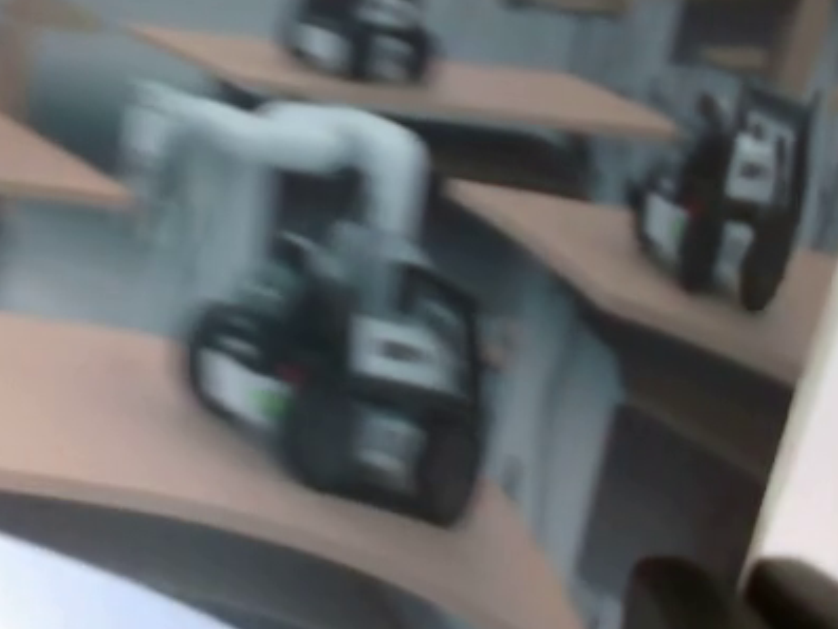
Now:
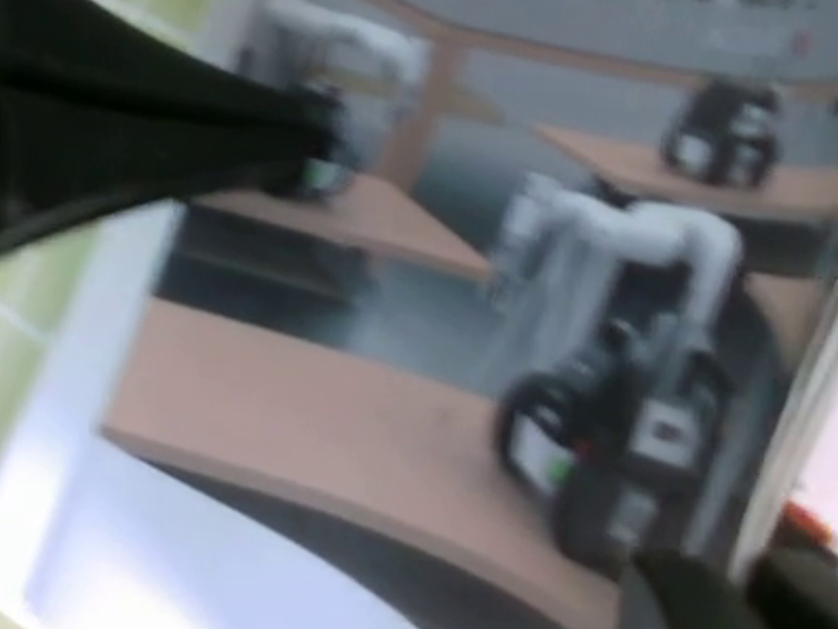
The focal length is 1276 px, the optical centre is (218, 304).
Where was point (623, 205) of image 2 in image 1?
[255, 108]
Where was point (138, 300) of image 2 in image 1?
out of view
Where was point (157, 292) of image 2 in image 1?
out of view
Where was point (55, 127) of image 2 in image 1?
out of view
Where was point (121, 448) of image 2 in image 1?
out of view
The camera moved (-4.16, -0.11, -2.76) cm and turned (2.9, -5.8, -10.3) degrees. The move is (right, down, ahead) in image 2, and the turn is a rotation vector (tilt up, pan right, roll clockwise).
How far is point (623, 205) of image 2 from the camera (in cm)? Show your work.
Match in image 1: (255, 108)
Lens distortion: small
Without the rotation = (255, 108) rotated by (-2.9, 5.8, 10.3) degrees = (413, 193)
Disparity in x = 413 − 623 = -210 px
Pixels from centre = 413 − 218 = 195 px
Depth = (focal length × move right − pixels from centre × move ahead) ÷ disparity = (1276 × (-4.16) − 195 × (-2.76)) ÷ (-210) = (-5308.16 − (-538.2)) ÷ (-210) = -4769.96 ÷ (-210) = 22.7 cm
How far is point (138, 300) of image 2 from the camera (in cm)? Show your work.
Match in image 1: out of view, so can't triangulate
Estimated depth ≈ 28.9 cm
